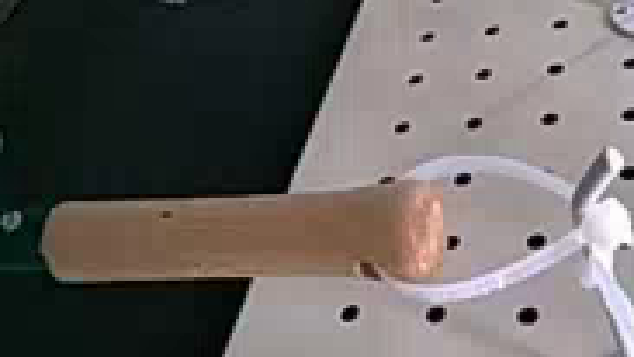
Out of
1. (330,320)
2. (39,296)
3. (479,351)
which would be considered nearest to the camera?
(479,351)

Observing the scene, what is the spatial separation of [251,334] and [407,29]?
6.45 inches

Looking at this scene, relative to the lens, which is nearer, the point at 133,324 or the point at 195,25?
the point at 133,324

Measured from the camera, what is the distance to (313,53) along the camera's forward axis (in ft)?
1.272

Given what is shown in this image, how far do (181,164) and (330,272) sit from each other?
0.223 meters

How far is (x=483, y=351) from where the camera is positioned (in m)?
0.214

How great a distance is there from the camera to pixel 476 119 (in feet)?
0.940

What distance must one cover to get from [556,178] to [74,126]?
262mm

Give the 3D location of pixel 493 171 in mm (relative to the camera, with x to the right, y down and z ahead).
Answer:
(63, -3, 263)

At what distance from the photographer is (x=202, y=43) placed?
0.429 meters

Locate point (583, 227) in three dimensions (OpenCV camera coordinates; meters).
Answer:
(0.046, 0.008, 0.125)

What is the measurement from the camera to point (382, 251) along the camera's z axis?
13.8 centimetres

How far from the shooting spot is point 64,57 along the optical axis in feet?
1.524

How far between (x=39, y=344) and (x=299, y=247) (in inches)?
7.72

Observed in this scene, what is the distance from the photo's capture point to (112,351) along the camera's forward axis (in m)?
0.289

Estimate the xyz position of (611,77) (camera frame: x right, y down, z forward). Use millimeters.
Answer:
(112, -39, 276)

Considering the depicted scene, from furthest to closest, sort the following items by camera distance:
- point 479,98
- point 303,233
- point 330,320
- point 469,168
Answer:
point 479,98, point 469,168, point 330,320, point 303,233

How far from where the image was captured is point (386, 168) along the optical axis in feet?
0.930

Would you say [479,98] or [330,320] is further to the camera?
[479,98]

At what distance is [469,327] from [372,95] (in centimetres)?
12.7

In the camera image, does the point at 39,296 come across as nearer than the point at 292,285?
No

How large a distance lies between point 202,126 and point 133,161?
3.6 cm

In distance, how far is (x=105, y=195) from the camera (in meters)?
0.360
